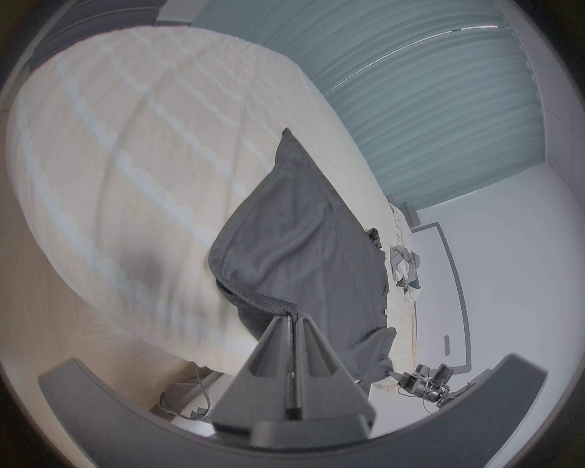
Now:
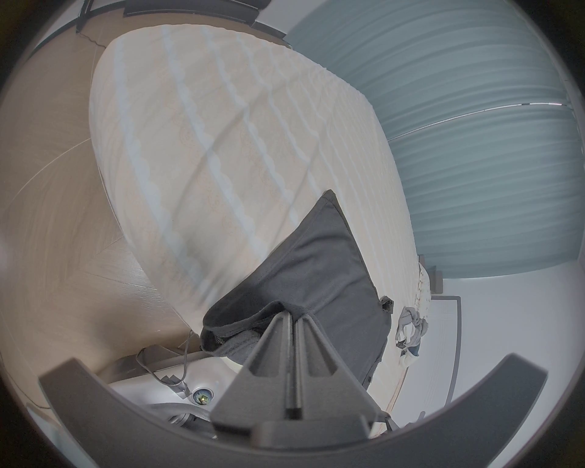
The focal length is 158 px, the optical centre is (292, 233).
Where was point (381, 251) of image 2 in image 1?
[350, 201]
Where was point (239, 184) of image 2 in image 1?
[160, 173]
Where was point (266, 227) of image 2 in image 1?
[209, 211]
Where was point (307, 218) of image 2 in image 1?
[256, 187]
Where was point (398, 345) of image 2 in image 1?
[398, 284]
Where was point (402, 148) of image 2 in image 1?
[340, 99]
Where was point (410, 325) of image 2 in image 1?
[403, 262]
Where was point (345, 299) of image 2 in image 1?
[331, 259]
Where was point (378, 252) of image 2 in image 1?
[348, 202]
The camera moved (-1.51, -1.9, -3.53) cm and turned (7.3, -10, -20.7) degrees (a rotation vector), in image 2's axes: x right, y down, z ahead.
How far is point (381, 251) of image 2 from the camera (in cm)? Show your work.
In image 1: (350, 201)
Lens distortion: too large to triangulate
Depth: about 49.3 cm
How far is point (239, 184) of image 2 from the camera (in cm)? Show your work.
In image 1: (160, 173)
Lens distortion: too large to triangulate
Depth: about 18.2 cm
